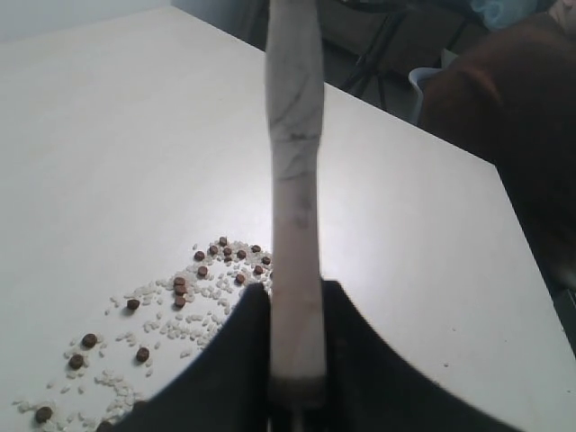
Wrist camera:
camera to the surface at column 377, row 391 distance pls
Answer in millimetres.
67 millimetres
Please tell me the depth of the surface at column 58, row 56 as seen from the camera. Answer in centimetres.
50.6 centimetres
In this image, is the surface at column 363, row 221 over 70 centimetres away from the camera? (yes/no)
no
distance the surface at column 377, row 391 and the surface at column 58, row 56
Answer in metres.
0.549 metres
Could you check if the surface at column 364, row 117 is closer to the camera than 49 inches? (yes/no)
yes
